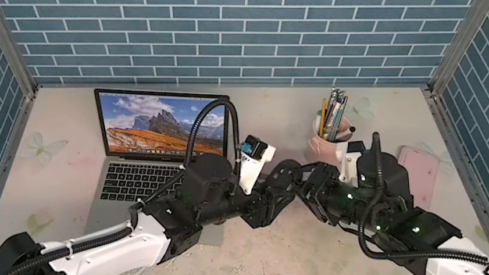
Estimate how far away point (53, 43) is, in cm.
116.0
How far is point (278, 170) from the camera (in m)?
0.798
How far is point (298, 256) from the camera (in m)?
0.921
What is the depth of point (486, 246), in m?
0.947
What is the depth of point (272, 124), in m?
1.154
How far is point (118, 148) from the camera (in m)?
1.051
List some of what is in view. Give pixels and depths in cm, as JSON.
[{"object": "white fabric butterfly decoration", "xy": [35, 139], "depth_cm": 111.6}]
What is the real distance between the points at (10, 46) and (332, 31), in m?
0.851
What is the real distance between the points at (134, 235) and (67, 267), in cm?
11.1
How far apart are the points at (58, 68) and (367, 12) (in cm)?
86.0
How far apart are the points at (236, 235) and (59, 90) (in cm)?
69.9
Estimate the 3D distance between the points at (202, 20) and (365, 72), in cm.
50.5
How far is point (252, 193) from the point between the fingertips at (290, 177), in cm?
11.4
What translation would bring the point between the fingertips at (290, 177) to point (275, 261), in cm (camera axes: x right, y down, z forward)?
-1.2, 19.3, 11.4
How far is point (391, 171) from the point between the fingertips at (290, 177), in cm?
22.7
